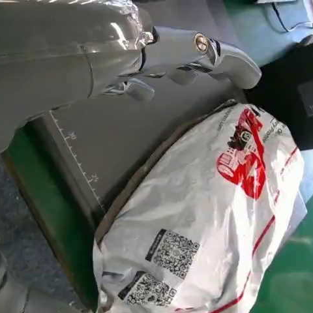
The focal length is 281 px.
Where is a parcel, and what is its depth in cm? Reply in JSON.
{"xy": [203, 216], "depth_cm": 27.3}
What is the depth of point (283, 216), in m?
0.358
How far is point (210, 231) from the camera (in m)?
0.268
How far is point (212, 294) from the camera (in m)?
0.263
